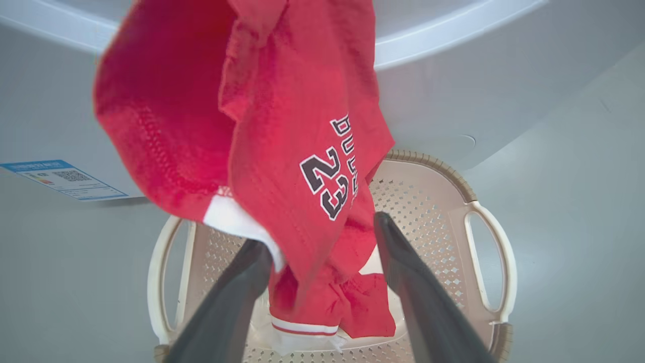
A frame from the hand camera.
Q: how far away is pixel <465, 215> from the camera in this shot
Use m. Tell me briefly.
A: Pixel <465, 215> lies at roughly 0.217 metres from the camera.
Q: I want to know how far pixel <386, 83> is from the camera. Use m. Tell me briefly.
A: Pixel <386, 83> has a depth from the camera of 0.192 metres.
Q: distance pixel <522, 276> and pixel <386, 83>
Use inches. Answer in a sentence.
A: A straight line from pixel <522, 276> to pixel <386, 83> would be 15.7 inches long.
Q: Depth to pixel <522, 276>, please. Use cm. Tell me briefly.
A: Pixel <522, 276> lies at roughly 38.5 centimetres from the camera.
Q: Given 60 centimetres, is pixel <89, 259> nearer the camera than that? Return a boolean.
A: True
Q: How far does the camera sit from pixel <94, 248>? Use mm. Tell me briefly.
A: The distance from the camera to pixel <94, 248> is 270 millimetres.
